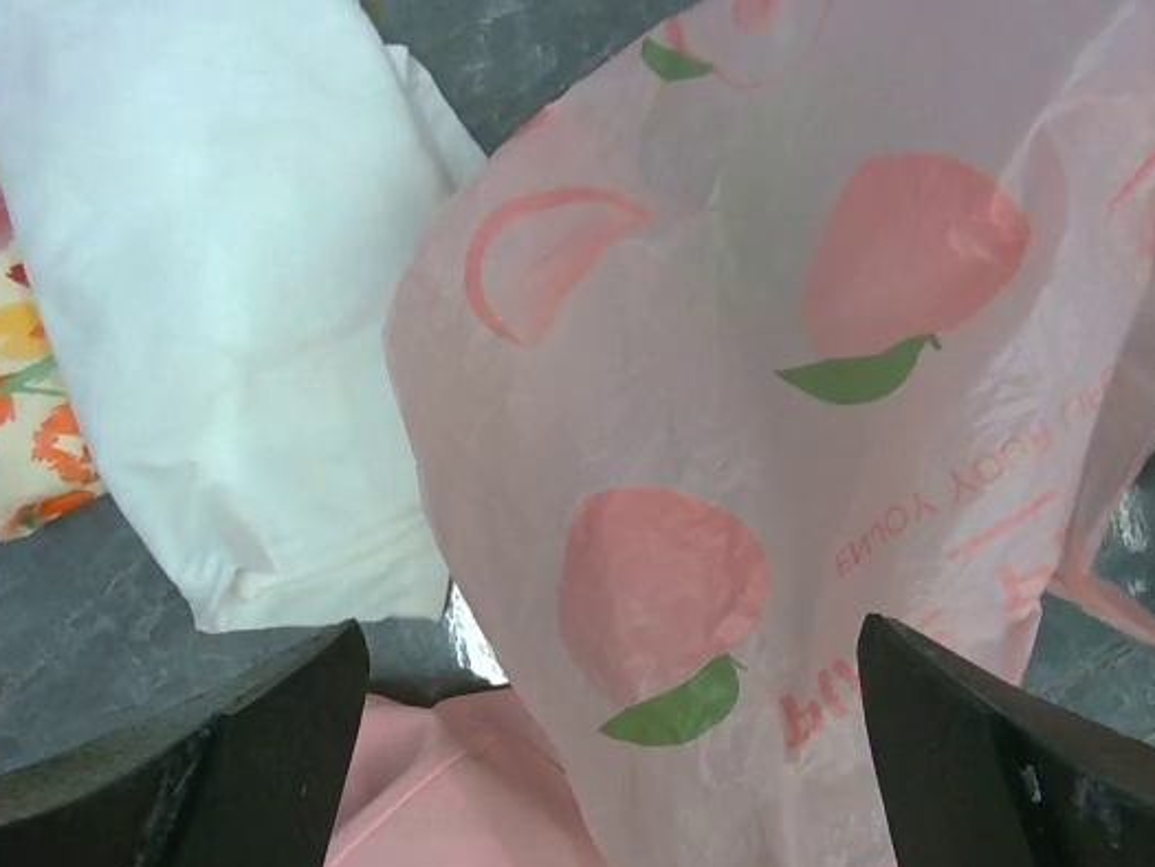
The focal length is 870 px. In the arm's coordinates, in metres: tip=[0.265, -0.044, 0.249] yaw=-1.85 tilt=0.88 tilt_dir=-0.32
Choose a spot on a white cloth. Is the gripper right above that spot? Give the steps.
White cloth: at (227, 170)
Spot straight below the gripper: (598, 599)
Gap right in the image ≈ -0.138 m
Gap up in the image ≈ 0.157 m
Image right, in the arm's axes = (cos(yaw), sin(yaw)) = (cos(-1.85), sin(-1.85)) = (-0.276, -0.961)
Image up, in the arm's axes = (-sin(yaw), cos(yaw)) = (0.961, -0.276)
Move = gap right * image right + gap up * image up = -0.138 * (-0.276, -0.961) + 0.157 * (0.961, -0.276) = (0.189, 0.089) m
New position = tip + move = (0.265, -0.044) + (0.189, 0.089) = (0.454, 0.045) m
Distance to move = sqrt(0.189^2 + 0.089^2) = 0.209 m
Lined up (within 0.02 m)? 0.209 >= 0.02, so no
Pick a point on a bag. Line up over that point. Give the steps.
Bag: at (815, 408)
Spot straight below the gripper: (598, 599)
Gap right in the image ≈ 0.063 m
Gap up in the image ≈ 0.055 m
Image right, in the arm's axes = (cos(yaw), sin(yaw)) = (cos(-1.85), sin(-1.85)) = (-0.276, -0.961)
Image up, in the arm's axes = (-sin(yaw), cos(yaw)) = (0.961, -0.276)
Move = gap right * image right + gap up * image up = 0.063 * (-0.276, -0.961) + 0.055 * (0.961, -0.276) = (0.035, -0.076) m
New position = tip + move = (0.265, -0.044) + (0.035, -0.076) = (0.300, -0.120) m
Distance to move = sqrt(0.035^2 + (-0.076)^2) = 0.084 m
Lined up before the move (within 0.02 m)? 0.084 >= 0.02, so no
